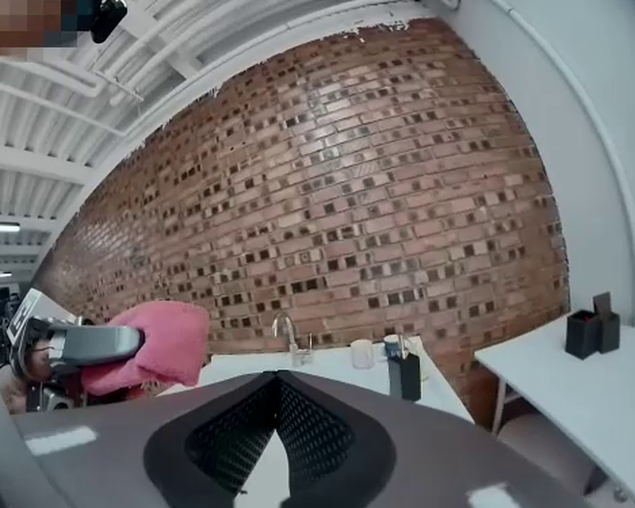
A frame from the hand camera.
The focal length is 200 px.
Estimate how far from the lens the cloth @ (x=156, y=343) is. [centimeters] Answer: ~12.7 cm
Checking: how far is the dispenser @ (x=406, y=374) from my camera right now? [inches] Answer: ~18.7 in
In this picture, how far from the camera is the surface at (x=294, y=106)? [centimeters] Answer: ~97.4 cm
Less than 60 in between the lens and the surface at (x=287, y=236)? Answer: Yes
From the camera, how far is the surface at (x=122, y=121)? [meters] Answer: ~1.180 m
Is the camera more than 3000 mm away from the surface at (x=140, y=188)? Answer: No
